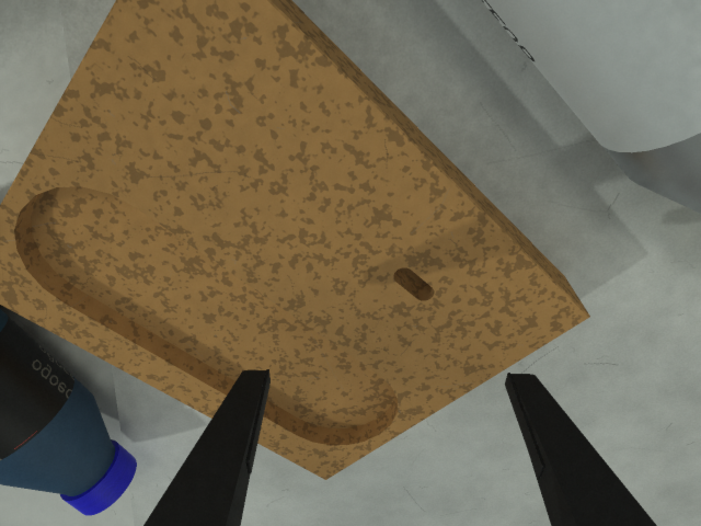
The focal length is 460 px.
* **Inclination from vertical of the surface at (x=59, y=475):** 52 deg
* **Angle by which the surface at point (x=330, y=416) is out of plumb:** 90 deg
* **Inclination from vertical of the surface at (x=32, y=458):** 56 deg
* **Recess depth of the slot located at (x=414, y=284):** 9 mm
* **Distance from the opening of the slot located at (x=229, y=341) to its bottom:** 9 mm
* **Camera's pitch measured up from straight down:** 34 deg
